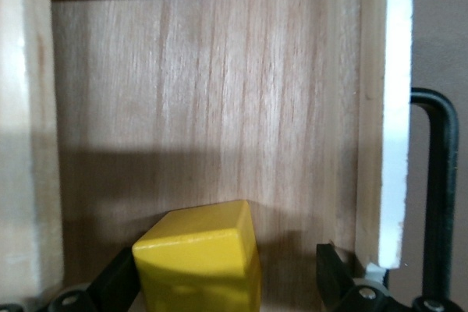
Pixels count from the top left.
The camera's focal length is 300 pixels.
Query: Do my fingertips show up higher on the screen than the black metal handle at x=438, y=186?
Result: no
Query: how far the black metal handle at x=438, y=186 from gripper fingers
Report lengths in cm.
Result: ~10.8cm
